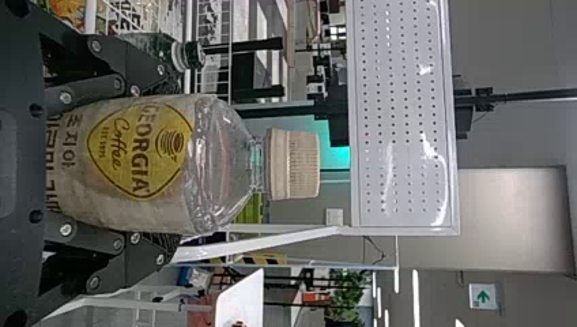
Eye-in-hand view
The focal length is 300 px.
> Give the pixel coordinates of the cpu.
Not visible
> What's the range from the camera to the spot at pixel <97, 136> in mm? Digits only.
102
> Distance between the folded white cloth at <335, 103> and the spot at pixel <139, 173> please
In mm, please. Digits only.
Not visible
